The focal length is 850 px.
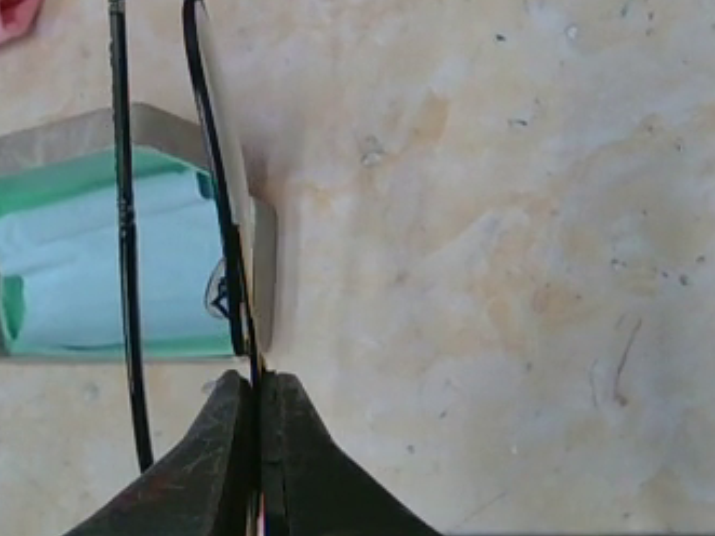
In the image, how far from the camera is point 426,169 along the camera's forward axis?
0.315 m

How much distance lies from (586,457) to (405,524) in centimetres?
19.7

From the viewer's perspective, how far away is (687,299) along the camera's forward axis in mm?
262

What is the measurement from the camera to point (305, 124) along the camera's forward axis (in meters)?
0.346

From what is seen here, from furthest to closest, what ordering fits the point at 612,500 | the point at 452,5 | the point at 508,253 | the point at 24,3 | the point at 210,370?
the point at 24,3 → the point at 210,370 → the point at 452,5 → the point at 508,253 → the point at 612,500

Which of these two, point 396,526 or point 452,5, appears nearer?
point 396,526

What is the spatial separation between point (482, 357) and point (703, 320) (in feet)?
0.227

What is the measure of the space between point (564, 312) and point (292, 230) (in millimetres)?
115

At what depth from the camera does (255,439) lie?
0.113 m

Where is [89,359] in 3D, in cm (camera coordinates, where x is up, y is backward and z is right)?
(-4.1, -37.4, -12.1)

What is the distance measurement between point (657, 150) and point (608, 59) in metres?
0.037

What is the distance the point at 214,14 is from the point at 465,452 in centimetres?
22.7

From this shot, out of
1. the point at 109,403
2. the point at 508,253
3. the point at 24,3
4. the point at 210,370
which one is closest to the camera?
the point at 508,253

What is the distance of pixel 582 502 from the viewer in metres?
0.265

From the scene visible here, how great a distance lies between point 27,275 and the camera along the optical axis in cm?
40.3

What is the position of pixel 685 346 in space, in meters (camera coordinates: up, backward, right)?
(-0.023, -0.259, 0.097)

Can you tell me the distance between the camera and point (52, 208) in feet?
1.201

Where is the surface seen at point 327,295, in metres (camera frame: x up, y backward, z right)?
(-0.010, -0.325, -0.012)

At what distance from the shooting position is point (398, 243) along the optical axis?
0.314 meters

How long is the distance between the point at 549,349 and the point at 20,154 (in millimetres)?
200

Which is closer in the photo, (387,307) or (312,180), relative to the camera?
(387,307)

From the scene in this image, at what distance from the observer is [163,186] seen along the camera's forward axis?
333 millimetres
